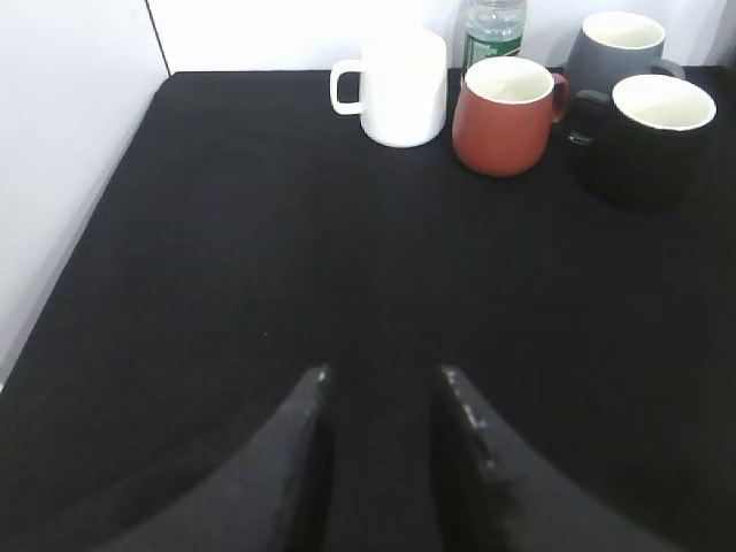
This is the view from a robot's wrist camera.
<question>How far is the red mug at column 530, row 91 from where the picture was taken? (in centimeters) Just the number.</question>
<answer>50.8</answer>
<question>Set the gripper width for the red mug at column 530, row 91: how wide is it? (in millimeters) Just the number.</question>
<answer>84</answer>
